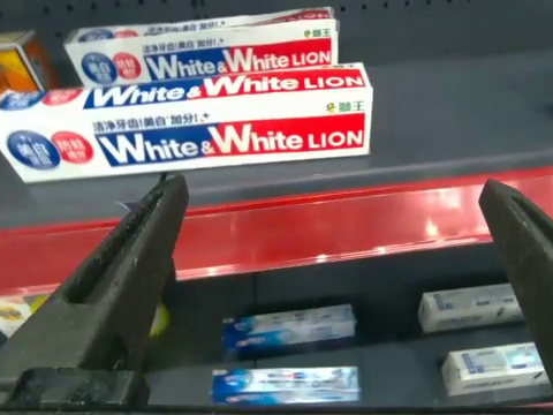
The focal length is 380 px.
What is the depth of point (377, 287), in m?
0.65
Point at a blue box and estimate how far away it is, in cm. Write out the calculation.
Pixel: (312, 385)
Opposite edges: (212, 388), (357, 384)
Span in the image = √((357 − 212)² + (388 − 384)²) = 145 px
Actual span ≈ 19.9 cm
Depth = focal length × actual span ÷ span in the image = 380 × 19.9 ÷ 145 = 52.2 cm
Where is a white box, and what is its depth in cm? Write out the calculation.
Pixel: (505, 367)
Opposite edges: (491, 347), (496, 389)
Span in the image = √((496 − 491)² + (389 − 347)²) = 42 px
Actual span ≈ 5.7 cm
Depth = focal length × actual span ÷ span in the image = 380 × 5.7 ÷ 42 = 51.6 cm
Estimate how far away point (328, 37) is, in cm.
29.3
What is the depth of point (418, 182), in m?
0.22
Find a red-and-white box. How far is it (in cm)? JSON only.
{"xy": [279, 115], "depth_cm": 20.5}
